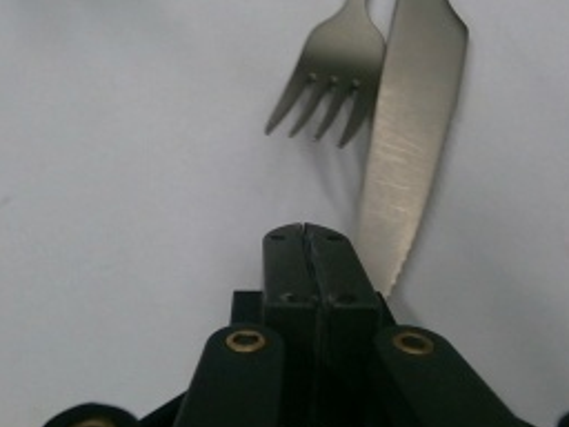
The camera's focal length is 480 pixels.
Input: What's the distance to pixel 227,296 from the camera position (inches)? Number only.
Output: 4.5
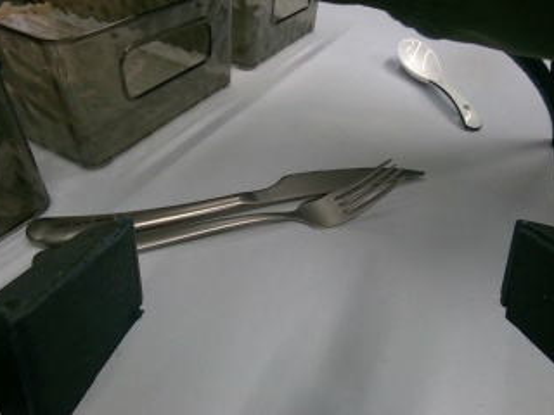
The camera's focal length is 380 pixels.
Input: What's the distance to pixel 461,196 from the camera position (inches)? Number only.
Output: 9.4
